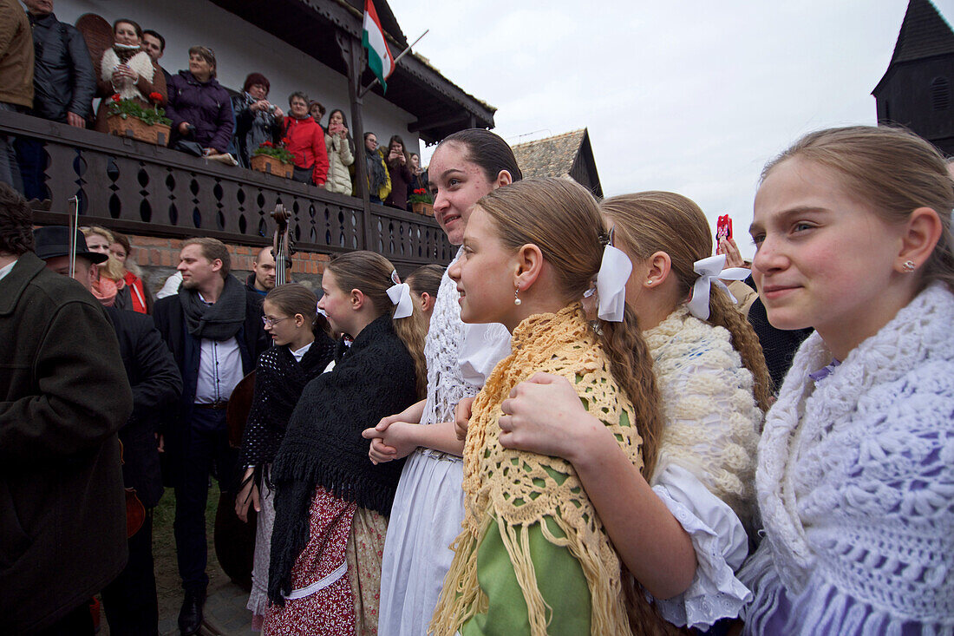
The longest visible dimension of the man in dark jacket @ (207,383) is 6 feet.
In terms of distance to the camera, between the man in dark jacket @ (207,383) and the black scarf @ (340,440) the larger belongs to the man in dark jacket.
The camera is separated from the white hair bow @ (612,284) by 3 feet.
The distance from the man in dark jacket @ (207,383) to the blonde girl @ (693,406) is 8 feet.
